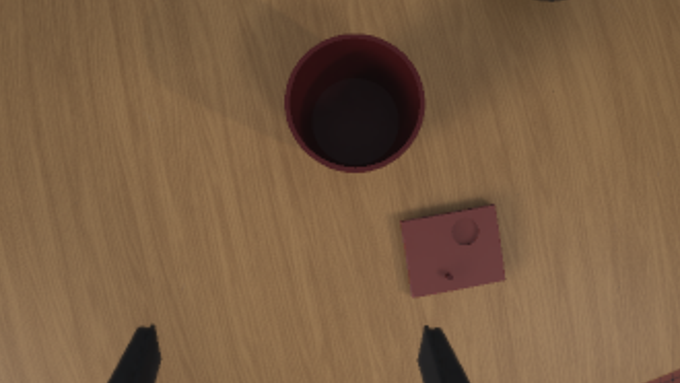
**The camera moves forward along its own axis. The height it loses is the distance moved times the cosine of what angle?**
About 2°.

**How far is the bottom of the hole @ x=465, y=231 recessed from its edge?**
About 3 millimeters.

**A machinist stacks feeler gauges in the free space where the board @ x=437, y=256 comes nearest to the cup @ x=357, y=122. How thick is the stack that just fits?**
About 45 millimeters.

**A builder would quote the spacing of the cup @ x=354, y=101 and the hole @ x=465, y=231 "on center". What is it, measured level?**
About 116 millimeters.

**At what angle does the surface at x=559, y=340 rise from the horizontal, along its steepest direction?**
About 0°.

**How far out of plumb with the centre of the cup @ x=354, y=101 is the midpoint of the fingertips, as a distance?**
About 86 millimeters.

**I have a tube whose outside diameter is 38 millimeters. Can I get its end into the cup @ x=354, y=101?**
Yes.

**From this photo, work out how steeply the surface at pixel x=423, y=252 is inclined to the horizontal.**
About 0°.

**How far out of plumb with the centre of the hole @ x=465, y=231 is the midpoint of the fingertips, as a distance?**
About 95 millimeters.

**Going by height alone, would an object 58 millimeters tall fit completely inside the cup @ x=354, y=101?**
Yes.

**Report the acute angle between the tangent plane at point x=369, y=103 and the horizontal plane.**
About 0°.

